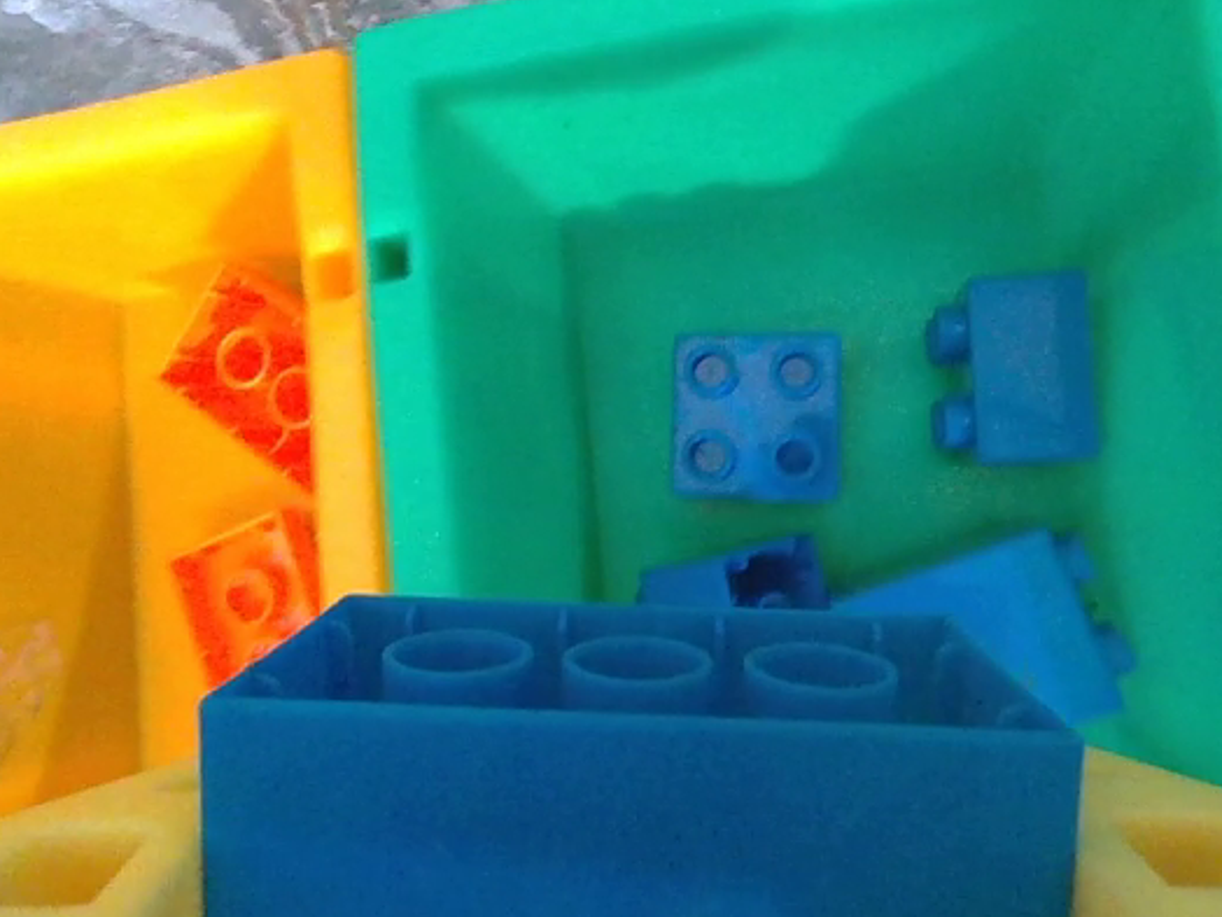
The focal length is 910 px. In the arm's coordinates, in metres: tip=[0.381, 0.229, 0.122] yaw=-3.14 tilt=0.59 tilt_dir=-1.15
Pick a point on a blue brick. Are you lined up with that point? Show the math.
Blue brick: at (754, 395)
Where the gripper would land: (631, 775)
Offset right in the image ≈ 0.003 m
Offset up in the image ≈ 0.049 m
Image right, in the arm's axes = (cos(yaw), sin(yaw)) = (cos(-3.14), sin(-3.14)) = (-1.000, -0.002)
Image up, in the arm's axes = (-sin(yaw), cos(yaw)) = (0.002, -1.000)
Move = offset right * image right + offset up * image up = 0.003 * (-1.000, -0.002) + 0.049 * (0.002, -1.000) = (-0.003, -0.049) m
Goal = tip + move = (0.381, 0.229) + (-0.003, -0.049) = (0.378, 0.180) m
Length of the move = sqrt((-0.003)^2 + (-0.049)^2) = 0.049 m
Lined up (within 0.02 m)? 0.049 >= 0.02, so no
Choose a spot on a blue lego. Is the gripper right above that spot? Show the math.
Blue lego: at (542, 792)
Where the gripper would land: (631, 775)
Offset right in the image ≈ 0.002 m
Offset up in the image ≈ 0.008 m
Image right, in the arm's axes = (cos(yaw), sin(yaw)) = (cos(-3.14), sin(-3.14)) = (-1.000, -0.002)
Image up, in the arm's axes = (-sin(yaw), cos(yaw)) = (0.002, -1.000)
Move = offset right * image right + offset up * image up = 0.002 * (-1.000, -0.002) + 0.008 * (0.002, -1.000) = (-0.002, -0.008) m
Goal = tip + move = (0.381, 0.229) + (-0.002, -0.008) = (0.379, 0.221) m
Length of the move = sqrt((-0.002)^2 + (-0.008)^2) = 0.008 m
Lined up (within 0.02 m)? 0.008 < 0.02, so yes
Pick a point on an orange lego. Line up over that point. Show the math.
Orange lego: at (248, 586)
Where the gripper would land: (631, 775)
Offset right in the image ≈ -0.112 m
Offset up in the image ≈ 0.012 m
Image right, in the arm's axes = (cos(yaw), sin(yaw)) = (cos(-3.14), sin(-3.14)) = (-1.000, -0.002)
Image up, in the arm's axes = (-sin(yaw), cos(yaw)) = (0.002, -1.000)
Move = offset right * image right + offset up * image up = -0.112 * (-1.000, -0.002) + 0.012 * (0.002, -1.000) = (0.112, -0.012) m
Goal = tip + move = (0.381, 0.229) + (0.112, -0.012) = (0.493, 0.217) m
Length of the move = sqrt(0.112^2 + (-0.012)^2) = 0.113 m
Already lined up (within 0.02 m)? 0.113 >= 0.02, so no
